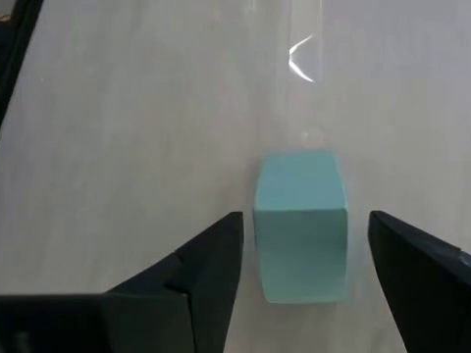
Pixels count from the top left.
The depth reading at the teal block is 10.2 centimeters.
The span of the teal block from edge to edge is 3.0 centimeters.
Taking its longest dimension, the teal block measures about 5.8 centimeters.
